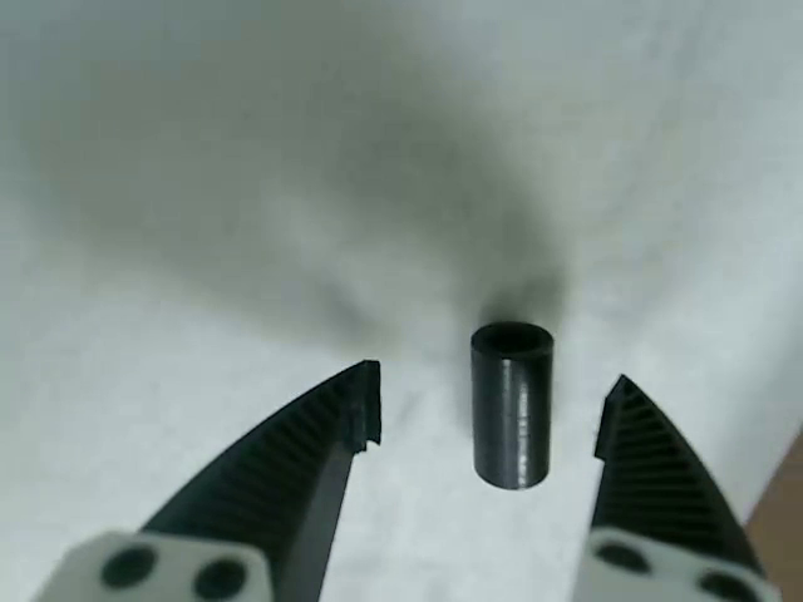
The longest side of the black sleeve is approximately 42 mm.
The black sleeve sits 131 mm from the camera.
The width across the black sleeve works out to 18 mm.
